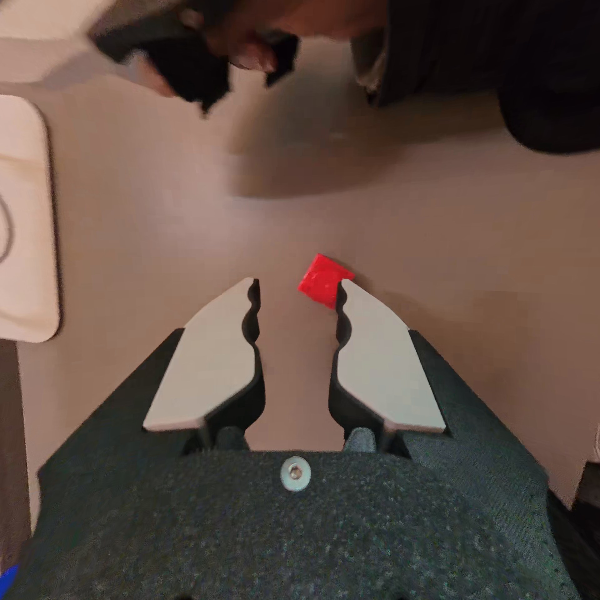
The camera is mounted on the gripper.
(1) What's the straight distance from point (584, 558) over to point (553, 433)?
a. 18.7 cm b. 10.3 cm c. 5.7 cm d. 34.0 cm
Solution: b
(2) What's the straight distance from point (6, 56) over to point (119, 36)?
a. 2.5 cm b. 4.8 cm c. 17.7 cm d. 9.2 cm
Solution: b
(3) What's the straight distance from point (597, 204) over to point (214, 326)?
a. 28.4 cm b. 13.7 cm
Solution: a
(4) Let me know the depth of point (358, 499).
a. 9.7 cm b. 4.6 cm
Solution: b
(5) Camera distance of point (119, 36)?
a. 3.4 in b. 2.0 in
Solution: a
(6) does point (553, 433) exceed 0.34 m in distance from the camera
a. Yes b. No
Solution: b
